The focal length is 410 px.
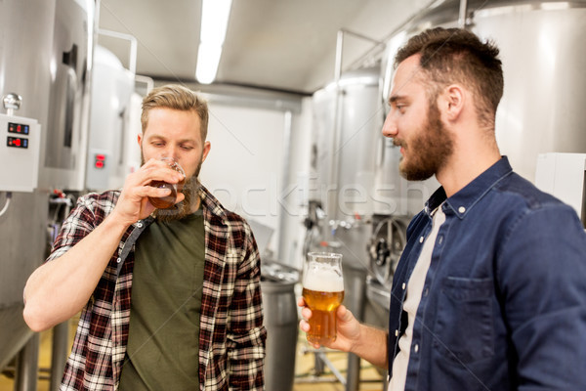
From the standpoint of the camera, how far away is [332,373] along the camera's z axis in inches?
146

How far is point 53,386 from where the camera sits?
2500mm

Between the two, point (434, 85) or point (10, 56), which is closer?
point (434, 85)

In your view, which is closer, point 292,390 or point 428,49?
point 428,49

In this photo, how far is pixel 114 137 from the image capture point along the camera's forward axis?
12.0 feet

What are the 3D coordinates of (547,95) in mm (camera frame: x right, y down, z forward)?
(1046, -412, 1682)

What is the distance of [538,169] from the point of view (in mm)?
1576

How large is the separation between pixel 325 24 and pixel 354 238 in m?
2.14

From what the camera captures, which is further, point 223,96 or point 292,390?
point 223,96

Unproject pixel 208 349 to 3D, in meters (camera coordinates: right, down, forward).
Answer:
(-0.24, 0.44, 1.16)

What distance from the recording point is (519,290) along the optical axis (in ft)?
2.43

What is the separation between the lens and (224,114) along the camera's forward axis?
198cm

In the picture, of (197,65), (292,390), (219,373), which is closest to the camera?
(219,373)

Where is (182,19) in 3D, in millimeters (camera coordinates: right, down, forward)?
(-937, -1491, 3457)

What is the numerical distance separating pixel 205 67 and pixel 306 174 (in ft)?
6.54

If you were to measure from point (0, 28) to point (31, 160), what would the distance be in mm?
504

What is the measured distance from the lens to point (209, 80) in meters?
3.23

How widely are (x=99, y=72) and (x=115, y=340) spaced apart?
2.95 meters

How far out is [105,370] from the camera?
109 centimetres

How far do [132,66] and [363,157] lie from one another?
2.32 metres

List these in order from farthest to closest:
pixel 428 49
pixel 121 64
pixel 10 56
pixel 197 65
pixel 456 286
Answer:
pixel 121 64, pixel 197 65, pixel 10 56, pixel 428 49, pixel 456 286

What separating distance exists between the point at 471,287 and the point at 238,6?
341 centimetres

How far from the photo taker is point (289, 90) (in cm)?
556
